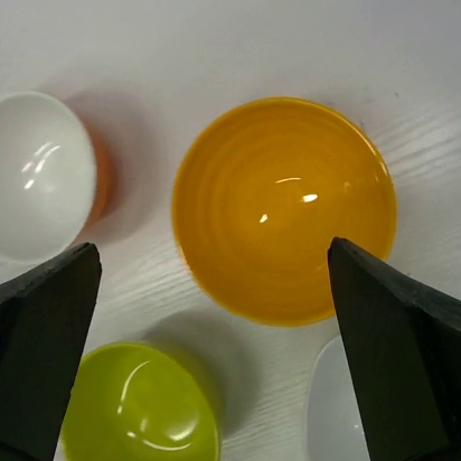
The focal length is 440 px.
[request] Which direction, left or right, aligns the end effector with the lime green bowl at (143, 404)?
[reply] left
